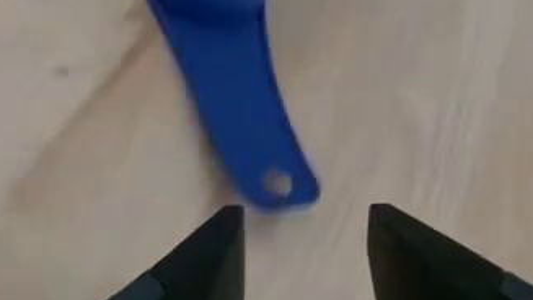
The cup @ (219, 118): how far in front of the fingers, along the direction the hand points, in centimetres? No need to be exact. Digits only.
7
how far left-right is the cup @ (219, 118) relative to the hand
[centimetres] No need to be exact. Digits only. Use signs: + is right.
-2
